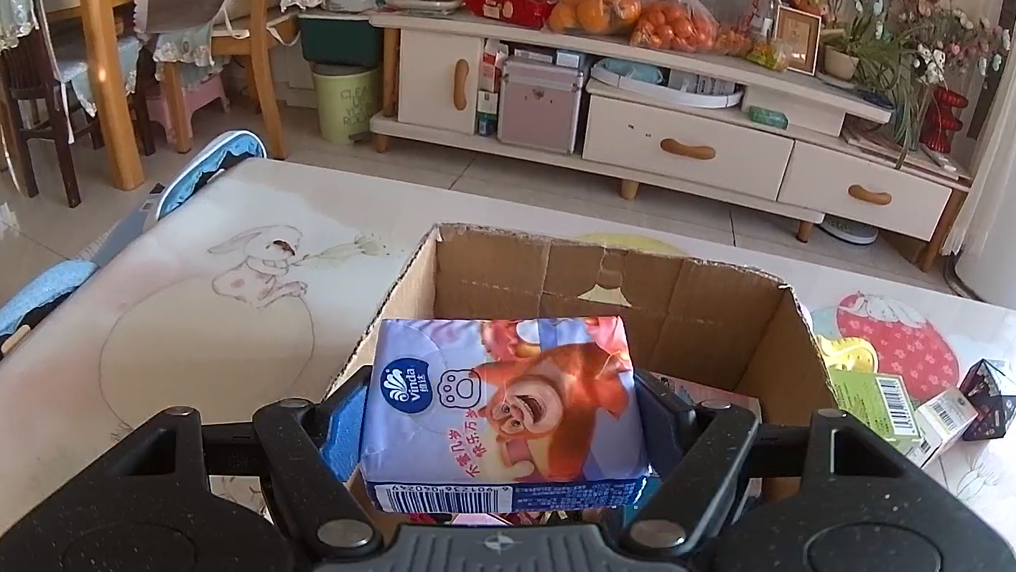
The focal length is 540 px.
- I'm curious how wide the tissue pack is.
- My estimate is 0.066 meters.
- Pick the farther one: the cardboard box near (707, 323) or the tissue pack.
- It's the cardboard box.
